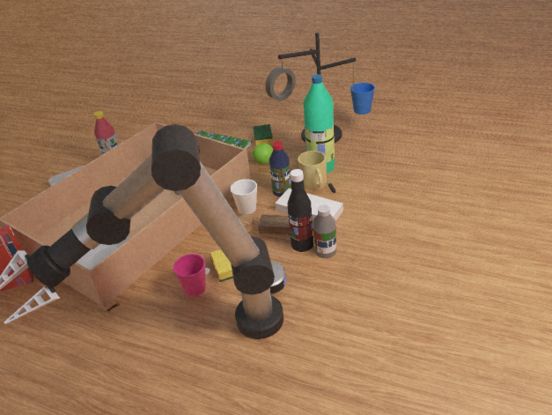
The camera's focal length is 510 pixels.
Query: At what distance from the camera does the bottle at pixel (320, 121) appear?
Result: approximately 4.9 ft
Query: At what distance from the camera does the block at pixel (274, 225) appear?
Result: approximately 4.6 ft
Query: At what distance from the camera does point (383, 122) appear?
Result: approximately 6.0 ft
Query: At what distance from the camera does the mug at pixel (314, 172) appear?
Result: approximately 5.0 ft
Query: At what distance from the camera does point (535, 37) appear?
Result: approximately 7.6 ft
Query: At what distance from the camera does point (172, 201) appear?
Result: approximately 5.1 ft
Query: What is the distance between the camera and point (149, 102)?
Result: approximately 7.1 ft
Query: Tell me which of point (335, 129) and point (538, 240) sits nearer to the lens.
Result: point (538, 240)
